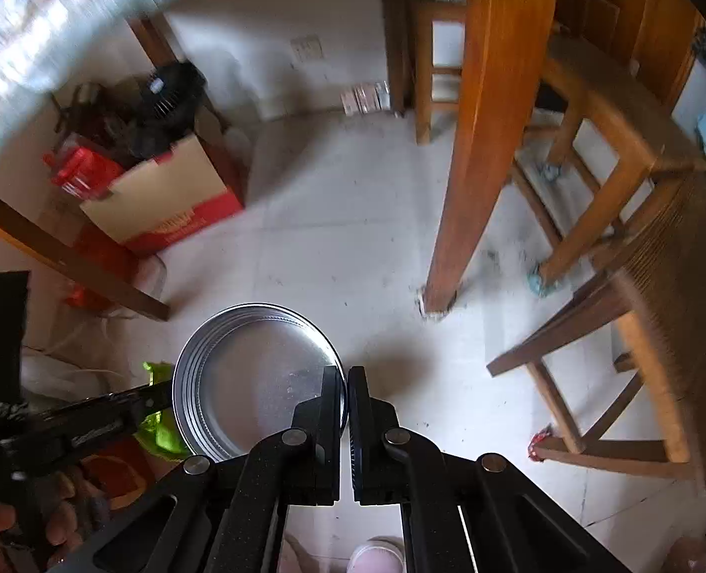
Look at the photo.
Input: How far is the pale tiled floor @ column 346, row 219 from me, looking through this camera?
Output: Approximately 73.6 centimeters
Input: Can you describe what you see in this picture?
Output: Black gripper jaws are at a round silver metal object above a pale tiled floor, with wooden furniture on the right and a cardboard box among clutter on the left.
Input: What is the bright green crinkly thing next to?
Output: The round silver metal object
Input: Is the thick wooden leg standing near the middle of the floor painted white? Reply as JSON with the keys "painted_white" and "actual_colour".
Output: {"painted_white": false, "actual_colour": "reddish brown"}
